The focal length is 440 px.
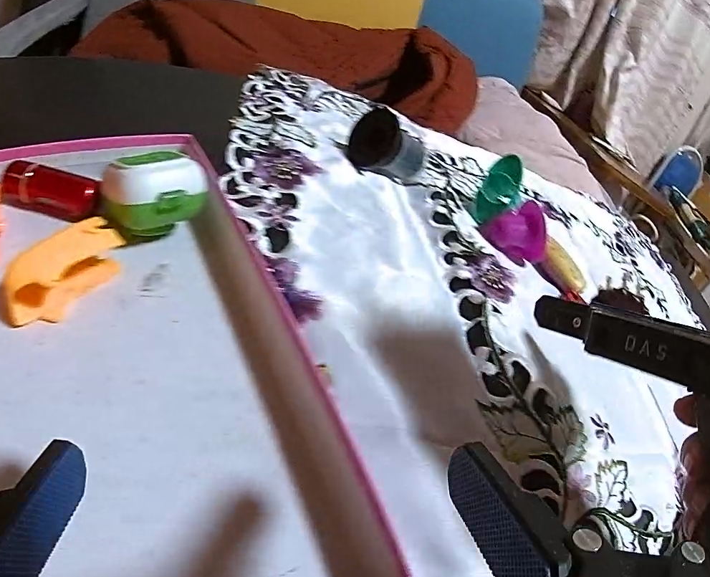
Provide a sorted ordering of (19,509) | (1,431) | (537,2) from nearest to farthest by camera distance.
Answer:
(19,509), (1,431), (537,2)

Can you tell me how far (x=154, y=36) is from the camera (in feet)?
2.11

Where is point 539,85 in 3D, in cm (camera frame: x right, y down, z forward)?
(67.9, -70.3, 133.7)

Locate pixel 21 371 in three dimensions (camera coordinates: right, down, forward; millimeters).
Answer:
(-142, 35, 148)

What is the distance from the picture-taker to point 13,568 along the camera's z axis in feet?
0.17

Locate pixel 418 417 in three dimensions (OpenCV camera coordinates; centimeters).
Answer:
(3.4, 6.5, 21.7)

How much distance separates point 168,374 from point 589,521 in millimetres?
252

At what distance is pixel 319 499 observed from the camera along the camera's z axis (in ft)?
0.54

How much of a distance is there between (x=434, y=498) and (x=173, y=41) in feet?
2.51

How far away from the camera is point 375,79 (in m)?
0.76

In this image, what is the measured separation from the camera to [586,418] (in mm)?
271

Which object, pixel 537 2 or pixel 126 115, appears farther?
pixel 537 2

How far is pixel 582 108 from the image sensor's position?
131.8 cm

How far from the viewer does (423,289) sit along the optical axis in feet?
0.99

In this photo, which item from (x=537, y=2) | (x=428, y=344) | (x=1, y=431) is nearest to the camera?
(x=1, y=431)

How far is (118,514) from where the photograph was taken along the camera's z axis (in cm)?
12.8

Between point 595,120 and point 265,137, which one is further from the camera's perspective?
point 595,120

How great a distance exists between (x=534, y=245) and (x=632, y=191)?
1.07m

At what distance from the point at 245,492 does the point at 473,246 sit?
27.6 centimetres

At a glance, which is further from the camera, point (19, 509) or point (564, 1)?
point (564, 1)

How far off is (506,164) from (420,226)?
0.12m

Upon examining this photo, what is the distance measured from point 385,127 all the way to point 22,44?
0.58 metres

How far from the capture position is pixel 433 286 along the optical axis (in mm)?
311
